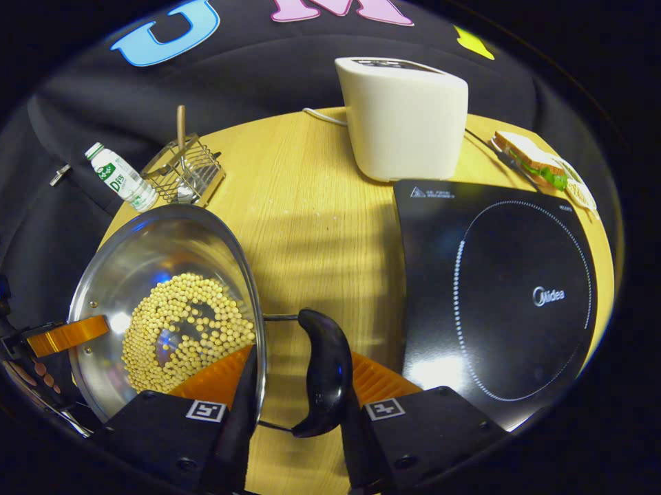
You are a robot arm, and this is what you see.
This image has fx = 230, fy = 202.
closest to lens, the spot at pixel x=284, y=386 or the spot at pixel x=406, y=372: The spot at pixel x=406, y=372
nearest pick (the spot at pixel x=283, y=379, the spot at pixel x=388, y=143): The spot at pixel x=283, y=379
distance between the spot at pixel x=283, y=379 and the spot at pixel x=165, y=264: 17.9 centimeters
camera proximity the spot at pixel x=361, y=111 vs the spot at pixel x=242, y=377: The spot at pixel x=242, y=377
